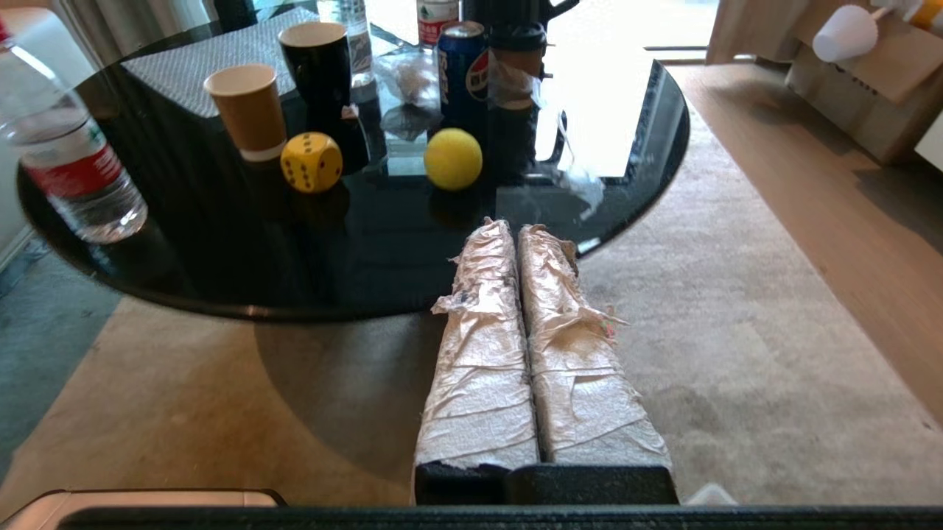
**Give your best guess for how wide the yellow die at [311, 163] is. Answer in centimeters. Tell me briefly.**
In reality, the yellow die at [311, 163] is 6.9 cm wide.

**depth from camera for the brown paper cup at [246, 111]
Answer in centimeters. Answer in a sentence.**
The estimated depth of the brown paper cup at [246, 111] from the camera is 55.1 cm.

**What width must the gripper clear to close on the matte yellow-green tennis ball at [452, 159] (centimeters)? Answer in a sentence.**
The matte yellow-green tennis ball at [452, 159] is approximately 6.4 cm in width.

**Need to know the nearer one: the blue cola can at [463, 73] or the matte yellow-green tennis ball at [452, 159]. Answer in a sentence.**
From the camera's viewpoint, the closer of the blue cola can at [463, 73] and the matte yellow-green tennis ball at [452, 159] is the matte yellow-green tennis ball.

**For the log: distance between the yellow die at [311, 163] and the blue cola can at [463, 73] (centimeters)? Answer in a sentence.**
The distance separating the yellow die at [311, 163] and the blue cola can at [463, 73] is roughly 23.1 cm.

